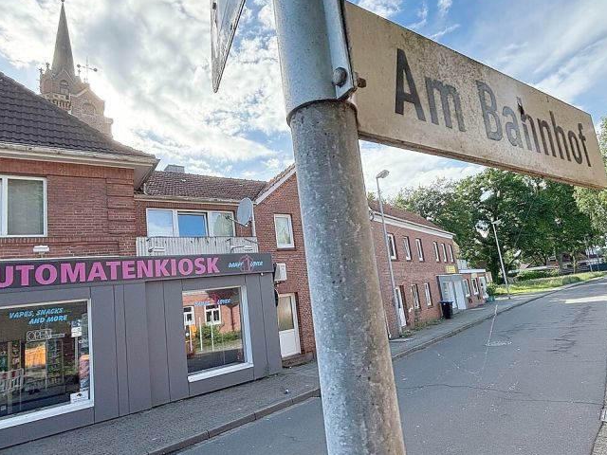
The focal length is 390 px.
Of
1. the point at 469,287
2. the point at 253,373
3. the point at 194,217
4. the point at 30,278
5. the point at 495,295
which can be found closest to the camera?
the point at 30,278

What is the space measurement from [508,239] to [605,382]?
45675mm

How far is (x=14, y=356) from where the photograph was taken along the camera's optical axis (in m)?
9.24

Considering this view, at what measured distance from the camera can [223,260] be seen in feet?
40.8

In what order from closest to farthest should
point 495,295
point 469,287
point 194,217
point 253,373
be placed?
point 253,373 → point 194,217 → point 469,287 → point 495,295

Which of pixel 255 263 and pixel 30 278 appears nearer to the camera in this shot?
pixel 30 278

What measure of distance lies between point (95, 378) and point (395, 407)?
10336mm

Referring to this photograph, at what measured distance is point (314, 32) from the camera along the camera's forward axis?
1042mm

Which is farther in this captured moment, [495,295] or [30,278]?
[495,295]

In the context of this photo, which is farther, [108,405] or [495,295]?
[495,295]

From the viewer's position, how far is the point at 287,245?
52.6 feet

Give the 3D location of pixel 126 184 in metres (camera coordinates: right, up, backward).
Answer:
(-4.76, 1.17, -11.23)

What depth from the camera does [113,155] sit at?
35.3ft

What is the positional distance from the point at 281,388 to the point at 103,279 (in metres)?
5.26

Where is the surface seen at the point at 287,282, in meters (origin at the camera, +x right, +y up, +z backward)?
(-0.54, -2.18, -15.34)

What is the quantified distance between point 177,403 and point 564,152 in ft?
35.1

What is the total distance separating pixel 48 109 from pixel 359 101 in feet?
42.5

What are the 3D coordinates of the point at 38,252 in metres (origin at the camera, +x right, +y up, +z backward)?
(-6.07, -0.59, -9.71)

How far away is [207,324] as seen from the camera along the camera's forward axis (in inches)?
473

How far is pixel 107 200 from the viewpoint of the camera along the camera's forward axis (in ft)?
35.7

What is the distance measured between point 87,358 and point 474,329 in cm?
1582

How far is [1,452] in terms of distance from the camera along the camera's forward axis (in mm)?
8167

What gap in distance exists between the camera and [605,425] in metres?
5.04
